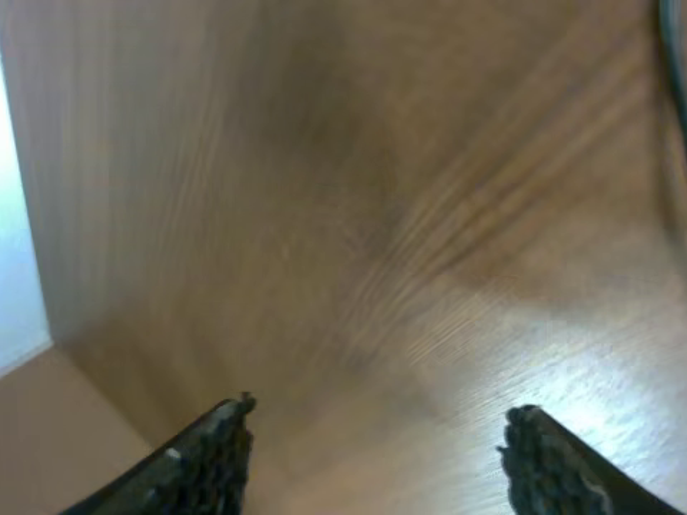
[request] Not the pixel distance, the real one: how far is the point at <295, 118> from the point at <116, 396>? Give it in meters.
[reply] ~0.747 m
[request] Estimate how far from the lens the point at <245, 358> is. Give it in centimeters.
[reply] Depth: 44.7 cm.
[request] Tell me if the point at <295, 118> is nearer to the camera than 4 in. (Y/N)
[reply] N
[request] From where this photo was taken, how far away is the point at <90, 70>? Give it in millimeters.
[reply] It's about 373 mm away.
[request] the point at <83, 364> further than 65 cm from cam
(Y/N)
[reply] Y
